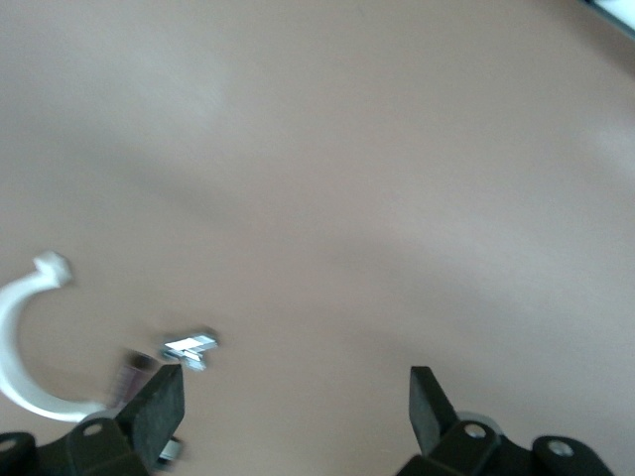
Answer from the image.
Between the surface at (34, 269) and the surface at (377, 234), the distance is fourteen inches.
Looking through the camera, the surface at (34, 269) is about sixteen inches away.
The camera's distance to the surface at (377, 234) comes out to sixteen inches.
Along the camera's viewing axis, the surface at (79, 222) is sixteen inches out.
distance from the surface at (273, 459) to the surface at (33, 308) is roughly thirteen inches
